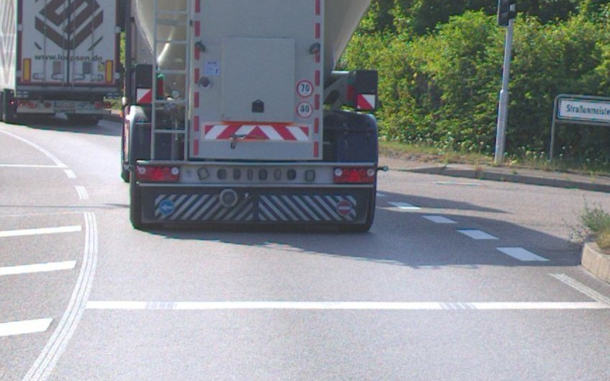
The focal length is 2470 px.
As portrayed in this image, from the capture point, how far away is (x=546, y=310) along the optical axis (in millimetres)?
17009

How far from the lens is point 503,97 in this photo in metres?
45.8

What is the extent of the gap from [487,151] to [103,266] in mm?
25368

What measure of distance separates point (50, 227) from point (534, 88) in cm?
2102

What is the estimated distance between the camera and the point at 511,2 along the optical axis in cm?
5369

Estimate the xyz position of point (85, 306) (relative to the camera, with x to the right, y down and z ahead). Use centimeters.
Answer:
(-149, 78, 1681)

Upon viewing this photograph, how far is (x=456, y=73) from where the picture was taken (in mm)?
47243

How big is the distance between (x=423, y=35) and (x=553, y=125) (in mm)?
7229

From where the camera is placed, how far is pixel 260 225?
2550 cm

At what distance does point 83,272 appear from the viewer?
19473 millimetres

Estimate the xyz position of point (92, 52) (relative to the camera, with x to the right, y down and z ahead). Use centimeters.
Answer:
(-530, -341, 6171)

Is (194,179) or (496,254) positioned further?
(194,179)

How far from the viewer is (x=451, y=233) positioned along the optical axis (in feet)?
81.9

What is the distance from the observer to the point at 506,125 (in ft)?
149

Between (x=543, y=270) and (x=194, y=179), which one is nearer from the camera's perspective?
(x=543, y=270)

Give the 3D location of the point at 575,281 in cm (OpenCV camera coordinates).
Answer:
(213, 71, 1936)

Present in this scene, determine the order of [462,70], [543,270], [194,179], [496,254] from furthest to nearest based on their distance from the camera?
1. [462,70]
2. [194,179]
3. [496,254]
4. [543,270]

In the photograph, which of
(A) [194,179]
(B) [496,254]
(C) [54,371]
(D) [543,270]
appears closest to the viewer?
(C) [54,371]

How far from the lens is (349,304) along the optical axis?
17.2 metres

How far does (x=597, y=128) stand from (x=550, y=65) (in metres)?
1.51

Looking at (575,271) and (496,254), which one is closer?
(575,271)

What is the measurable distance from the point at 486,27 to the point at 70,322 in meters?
32.0

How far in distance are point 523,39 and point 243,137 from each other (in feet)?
70.9
